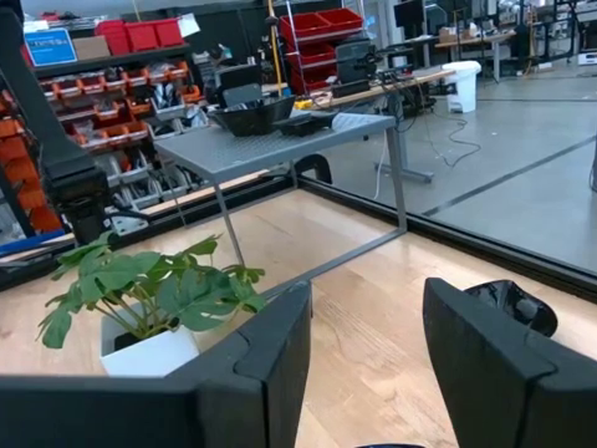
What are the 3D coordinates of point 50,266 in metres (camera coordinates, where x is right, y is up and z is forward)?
(-0.388, -0.067, 0.652)

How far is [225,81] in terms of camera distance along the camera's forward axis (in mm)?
2184

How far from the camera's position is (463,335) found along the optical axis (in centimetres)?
7.8

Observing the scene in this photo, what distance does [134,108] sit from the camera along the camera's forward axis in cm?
206.9

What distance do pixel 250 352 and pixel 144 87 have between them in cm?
226.9

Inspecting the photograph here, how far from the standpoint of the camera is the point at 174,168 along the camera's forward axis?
7.490 ft

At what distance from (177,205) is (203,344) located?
1.441 ft

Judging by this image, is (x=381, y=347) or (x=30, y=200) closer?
(x=381, y=347)

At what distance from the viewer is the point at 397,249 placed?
49.5 cm

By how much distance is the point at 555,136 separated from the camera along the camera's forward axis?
3.410 metres

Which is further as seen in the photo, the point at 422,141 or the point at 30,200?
the point at 422,141

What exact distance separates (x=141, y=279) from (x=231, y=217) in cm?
42.4

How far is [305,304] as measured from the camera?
0.291ft

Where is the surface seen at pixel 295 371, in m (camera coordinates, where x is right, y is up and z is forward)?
(-0.001, -0.029, 0.080)

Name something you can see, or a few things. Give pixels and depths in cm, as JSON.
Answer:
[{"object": "grey perforated box", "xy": [300, 143], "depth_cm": 43.9}]

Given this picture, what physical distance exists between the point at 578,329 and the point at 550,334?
46mm

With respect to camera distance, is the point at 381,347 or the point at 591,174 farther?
the point at 591,174

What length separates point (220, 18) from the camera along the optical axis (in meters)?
3.908
